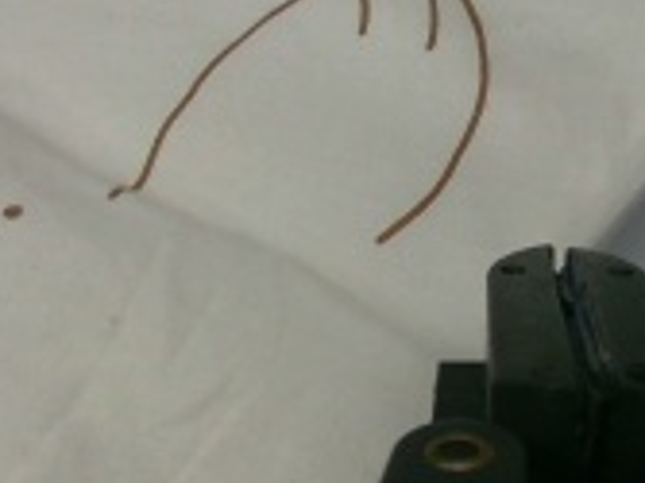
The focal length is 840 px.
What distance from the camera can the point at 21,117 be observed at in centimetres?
16.2

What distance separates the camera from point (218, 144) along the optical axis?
0.144m

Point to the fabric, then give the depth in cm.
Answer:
(63,287), 13.7 cm

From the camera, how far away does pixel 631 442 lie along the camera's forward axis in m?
0.071

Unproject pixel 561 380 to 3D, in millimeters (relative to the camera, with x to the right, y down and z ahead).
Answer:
(21, 13, 73)

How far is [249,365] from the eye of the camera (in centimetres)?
11.6

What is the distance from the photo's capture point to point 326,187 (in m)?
0.132

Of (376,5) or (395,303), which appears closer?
(395,303)

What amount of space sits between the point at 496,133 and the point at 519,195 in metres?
0.013

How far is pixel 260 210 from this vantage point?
0.134 meters

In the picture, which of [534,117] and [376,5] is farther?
[376,5]

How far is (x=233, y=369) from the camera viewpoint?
0.380ft

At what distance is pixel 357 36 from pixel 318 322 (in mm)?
56

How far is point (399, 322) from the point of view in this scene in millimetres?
113

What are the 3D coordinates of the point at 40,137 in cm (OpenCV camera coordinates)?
(-4.8, -1.8, 15.9)

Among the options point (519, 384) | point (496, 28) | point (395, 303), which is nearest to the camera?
point (519, 384)

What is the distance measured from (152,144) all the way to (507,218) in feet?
0.207
